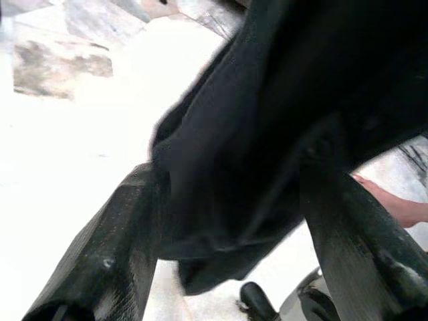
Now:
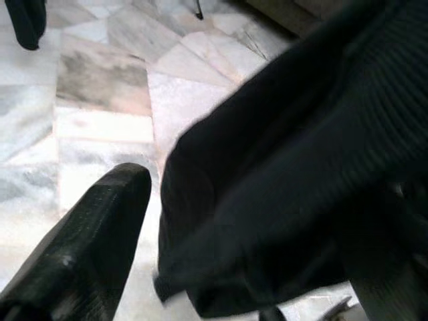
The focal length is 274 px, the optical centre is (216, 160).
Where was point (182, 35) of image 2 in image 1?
[146, 21]
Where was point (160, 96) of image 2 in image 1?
[128, 86]
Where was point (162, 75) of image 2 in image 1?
[129, 63]
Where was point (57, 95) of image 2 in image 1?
[15, 90]
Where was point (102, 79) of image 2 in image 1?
[64, 70]
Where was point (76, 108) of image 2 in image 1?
[38, 102]
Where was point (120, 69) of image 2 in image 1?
[82, 60]
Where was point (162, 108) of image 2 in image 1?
[130, 97]
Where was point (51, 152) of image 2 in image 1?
[15, 150]
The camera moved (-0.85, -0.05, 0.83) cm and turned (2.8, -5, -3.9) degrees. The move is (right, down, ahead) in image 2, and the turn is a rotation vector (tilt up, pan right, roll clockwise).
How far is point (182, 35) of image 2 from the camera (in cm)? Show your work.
In image 1: (146, 21)
Lens distortion: small
Corrected for the turn = (146, 21) rotated by (-2.8, 5, 3.9) degrees = (181, 36)
Disparity in x = 181 - 182 = -1 px, too small to triangulate
Estimated depth ≈ 122.2 cm
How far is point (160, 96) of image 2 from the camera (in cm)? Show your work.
In image 1: (128, 86)
Lens distortion: small
Corrected for the turn = (128, 86) rotated by (-2.8, 5, 3.9) degrees = (159, 97)
Disparity in x = 159 - 160 = -1 px, too small to triangulate
Estimated depth ≈ 100.9 cm
